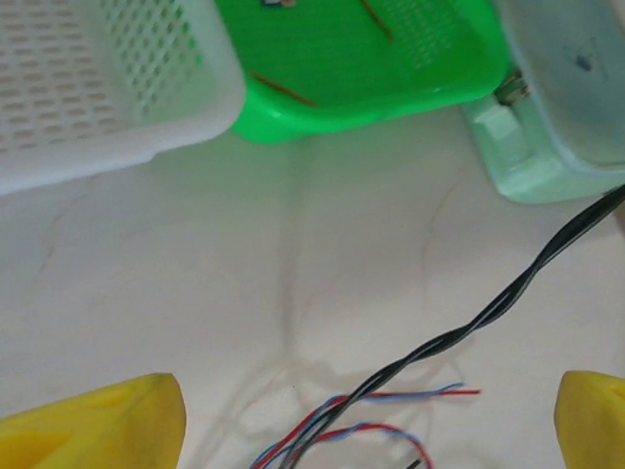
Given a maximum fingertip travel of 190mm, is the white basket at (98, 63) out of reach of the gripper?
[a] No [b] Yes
b
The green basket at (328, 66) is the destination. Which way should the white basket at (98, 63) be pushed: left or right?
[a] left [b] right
b
